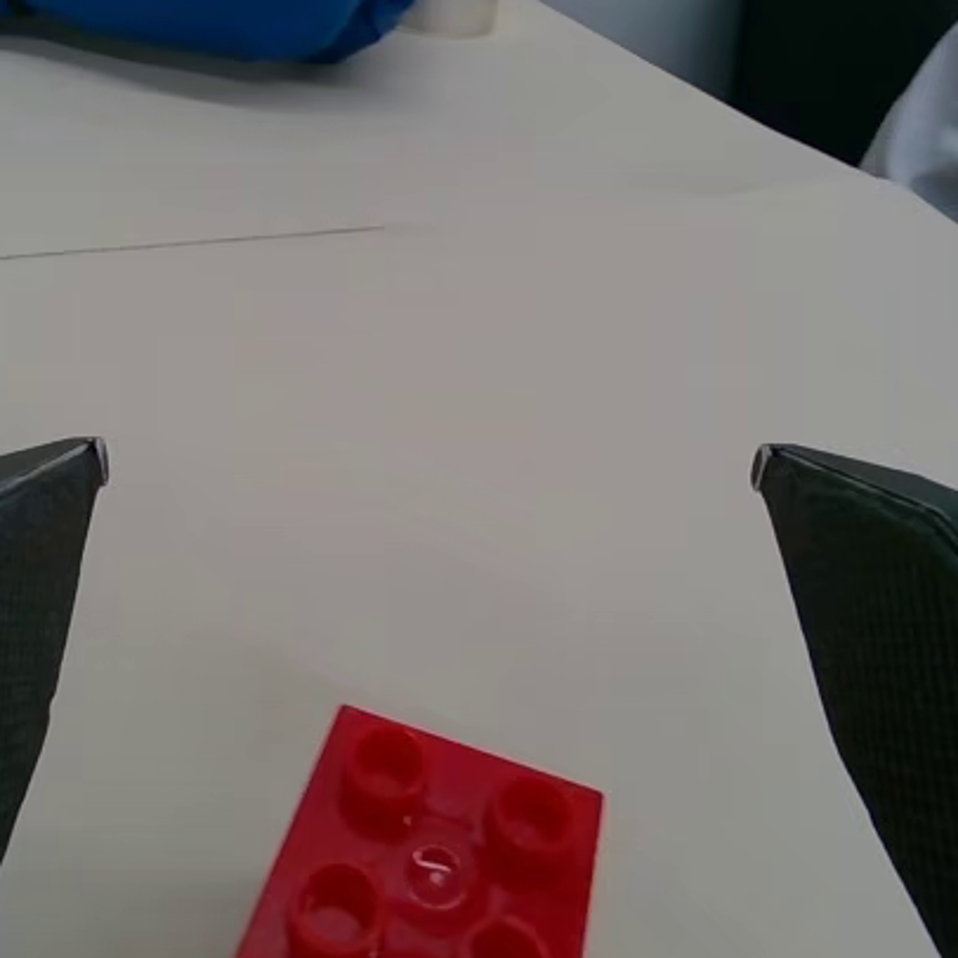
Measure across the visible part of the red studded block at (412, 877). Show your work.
Actual size ≈ 3.4 cm
Endpoints: (288, 836), (584, 934)
Size in pixels = √((584 - 288)² + (934 - 836)²) = 312 px
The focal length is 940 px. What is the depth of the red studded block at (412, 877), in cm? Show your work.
Depth = focal length · actual size / size in pixels = 940 · 3.4 / 312 = 10.2 cm
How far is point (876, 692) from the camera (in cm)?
7.7
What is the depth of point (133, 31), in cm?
40.9
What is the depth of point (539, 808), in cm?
10.6
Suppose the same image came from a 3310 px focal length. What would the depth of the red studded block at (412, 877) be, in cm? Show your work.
Depth = focal length · actual size / size in pixels = 3310 · 3.4 / 312 = 36.1 cm
